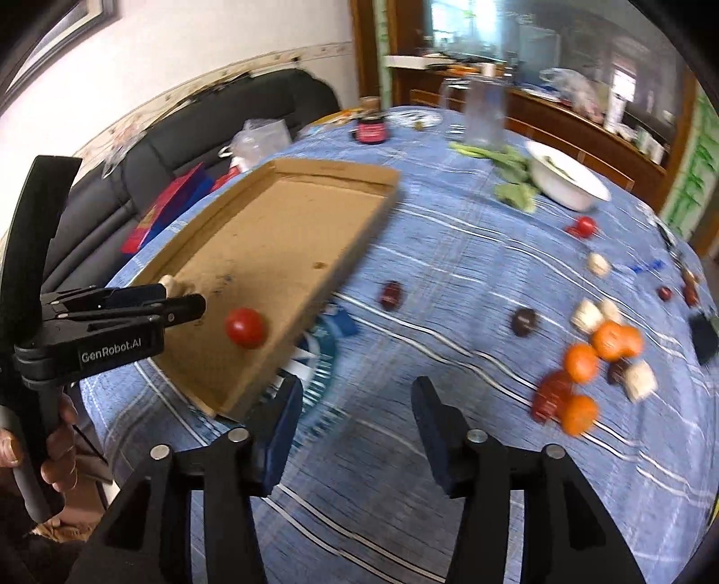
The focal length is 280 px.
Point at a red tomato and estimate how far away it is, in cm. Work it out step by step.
Location: (245, 326)
Endpoints: (246, 307), (246, 349)
Size in pixels = 349 - 307 = 42 px
True size ≈ 3.2 cm
Distance from the camera = focal length · true size / size in pixels = 280 · 3.2 / 42 = 21.3 cm
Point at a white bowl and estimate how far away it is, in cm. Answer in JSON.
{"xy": [563, 181], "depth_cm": 26.3}
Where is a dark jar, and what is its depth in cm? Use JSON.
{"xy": [372, 130], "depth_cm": 41.3}
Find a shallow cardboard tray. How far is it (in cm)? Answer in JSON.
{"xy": [359, 234], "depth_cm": 23.5}
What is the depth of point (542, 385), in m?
0.165
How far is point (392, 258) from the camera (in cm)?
26.2
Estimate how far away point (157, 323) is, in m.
0.109
